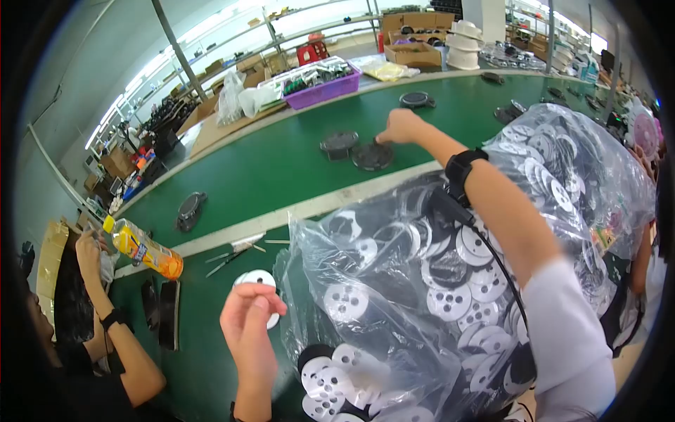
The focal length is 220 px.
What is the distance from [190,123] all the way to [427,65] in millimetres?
1809

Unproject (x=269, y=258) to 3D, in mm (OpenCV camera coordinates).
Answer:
(-129, 89, 353)

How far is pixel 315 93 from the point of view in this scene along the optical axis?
0.61 meters

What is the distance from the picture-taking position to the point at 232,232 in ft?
1.32

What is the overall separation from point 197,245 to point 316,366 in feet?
1.18

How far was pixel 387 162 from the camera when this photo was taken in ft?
1.44

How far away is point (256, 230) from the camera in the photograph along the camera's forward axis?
0.39 metres

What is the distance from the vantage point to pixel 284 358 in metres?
0.24

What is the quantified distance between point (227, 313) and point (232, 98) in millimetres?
839

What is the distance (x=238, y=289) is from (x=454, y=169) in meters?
0.28

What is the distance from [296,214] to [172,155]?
0.96 metres

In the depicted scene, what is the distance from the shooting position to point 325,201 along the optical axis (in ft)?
1.30

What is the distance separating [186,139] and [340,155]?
0.95 m

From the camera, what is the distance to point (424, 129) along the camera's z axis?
30.2 centimetres

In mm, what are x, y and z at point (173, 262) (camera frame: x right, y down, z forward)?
(-369, 119, 349)

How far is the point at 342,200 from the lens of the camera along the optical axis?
0.39 meters

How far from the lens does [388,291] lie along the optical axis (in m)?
0.23

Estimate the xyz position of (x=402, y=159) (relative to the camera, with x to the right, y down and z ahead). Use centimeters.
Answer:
(13.4, -11.0, 48.3)
